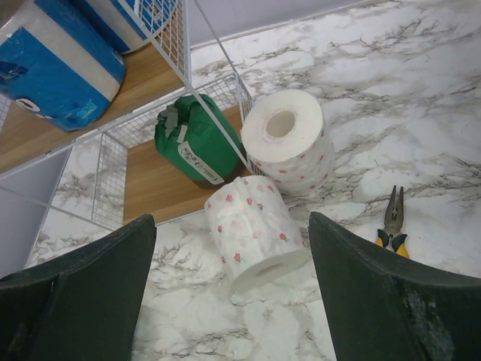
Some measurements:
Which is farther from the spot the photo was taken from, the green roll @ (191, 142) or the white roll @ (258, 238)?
The green roll.
